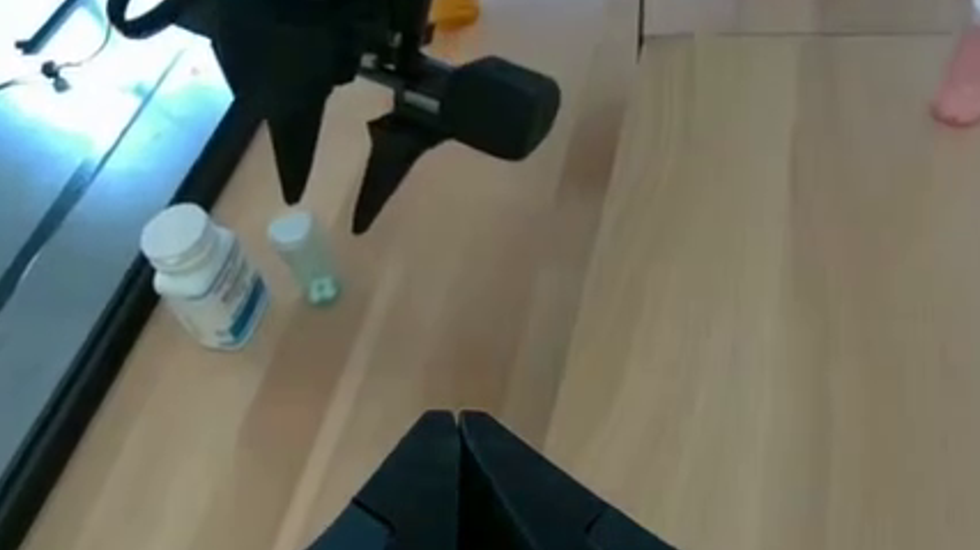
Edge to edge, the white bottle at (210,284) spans 5.2 cm.
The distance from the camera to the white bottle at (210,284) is 41.1 cm.
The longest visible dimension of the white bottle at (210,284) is 8.8 cm.
